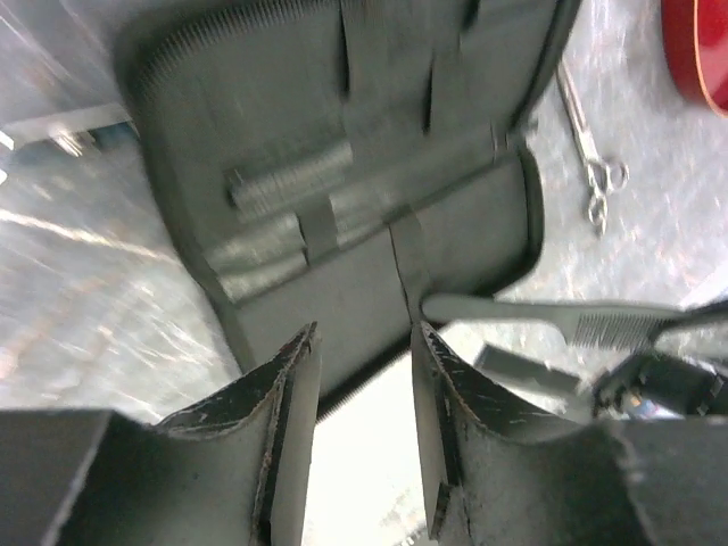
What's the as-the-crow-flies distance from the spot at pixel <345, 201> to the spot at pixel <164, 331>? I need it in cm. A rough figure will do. 10 centimeters or so.
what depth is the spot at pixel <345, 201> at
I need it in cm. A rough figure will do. Roughly 22 centimeters from the viewpoint.
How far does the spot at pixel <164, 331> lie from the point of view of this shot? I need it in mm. 196 millimeters.
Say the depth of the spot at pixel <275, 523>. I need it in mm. I'd say 75 millimeters.
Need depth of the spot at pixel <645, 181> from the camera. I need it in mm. The depth is 413 millimeters.
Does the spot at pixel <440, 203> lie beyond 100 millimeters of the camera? Yes
